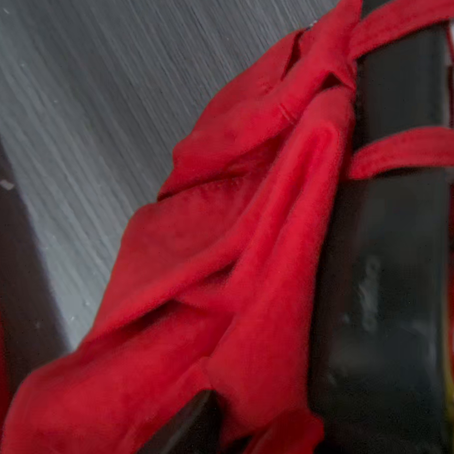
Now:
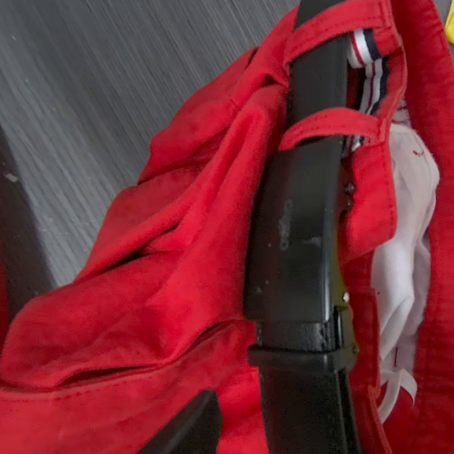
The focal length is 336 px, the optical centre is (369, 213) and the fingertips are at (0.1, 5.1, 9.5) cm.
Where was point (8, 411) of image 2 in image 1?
out of view
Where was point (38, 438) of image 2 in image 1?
out of view
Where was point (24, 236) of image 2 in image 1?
[22, 256]
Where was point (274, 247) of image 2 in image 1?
[353, 322]
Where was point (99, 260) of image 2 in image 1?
[120, 315]
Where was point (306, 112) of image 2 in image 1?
[386, 128]
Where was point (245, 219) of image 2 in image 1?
[310, 280]
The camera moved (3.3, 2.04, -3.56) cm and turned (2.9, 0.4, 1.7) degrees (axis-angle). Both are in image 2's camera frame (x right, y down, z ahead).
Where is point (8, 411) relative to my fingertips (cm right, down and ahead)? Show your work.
Match in image 1: out of view, so can't triangulate
Depth ≈ 11.2 cm
Right of the camera ≈ -12.0 cm
Down from the camera ≈ 6.2 cm
Offset = (right, down, depth) − fingertips = (-12.0, 6.2, 11.2) − (0.1, 5.1, 9.5) = (-12.1, 1.1, 1.7) cm
Would closing now pinch that exact spot? no
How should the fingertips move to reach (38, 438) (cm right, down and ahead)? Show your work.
Match in image 1: out of view, so can't triangulate
Depth ≈ 11.4 cm
Right of the camera ≈ -11.2 cm
Down from the camera ≈ 7.1 cm
Offset = (right, down, depth) − fingertips = (-11.2, 7.1, 11.4) − (0.1, 5.1, 9.5) = (-11.3, 2.0, 1.9) cm
Would closing now pinch that exact spot? no
